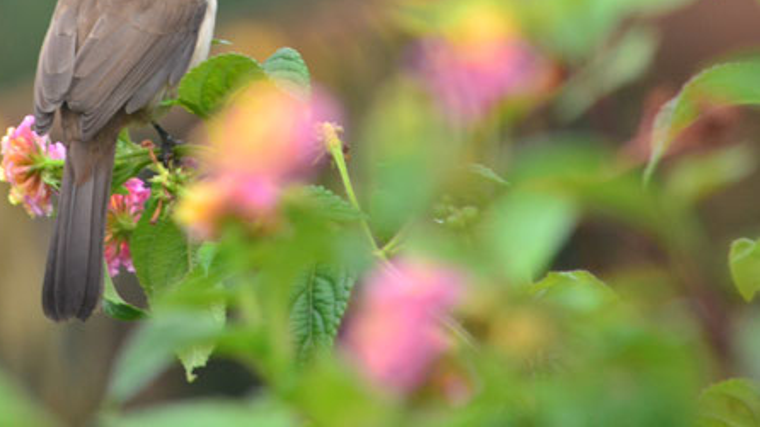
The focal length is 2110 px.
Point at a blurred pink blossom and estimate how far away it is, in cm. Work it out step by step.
Position in the image: (256, 155)
Edges: (191, 230), (314, 92)
Size in the image = sqrt((314 - 191)**2 + (230 - 92)**2) = 185 px
Physical size ~ 4.4 cm
Distance from the camera = focal length * physical size / size in the image = 2110 * 4.4 / 185 = 50.2 cm
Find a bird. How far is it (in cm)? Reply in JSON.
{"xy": [126, 53], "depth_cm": 99.2}
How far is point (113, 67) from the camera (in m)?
0.981
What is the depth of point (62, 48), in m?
0.981
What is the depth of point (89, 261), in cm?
81.2
